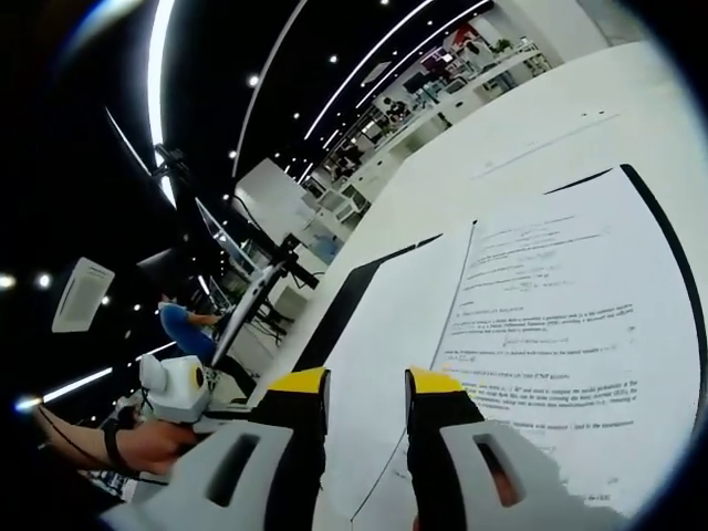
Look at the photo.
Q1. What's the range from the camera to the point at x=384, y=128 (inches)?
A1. 188.9

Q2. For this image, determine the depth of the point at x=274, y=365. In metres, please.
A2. 0.459

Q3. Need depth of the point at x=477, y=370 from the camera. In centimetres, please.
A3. 12.7

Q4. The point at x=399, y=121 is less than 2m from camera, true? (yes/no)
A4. No

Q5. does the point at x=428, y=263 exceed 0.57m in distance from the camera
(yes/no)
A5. No

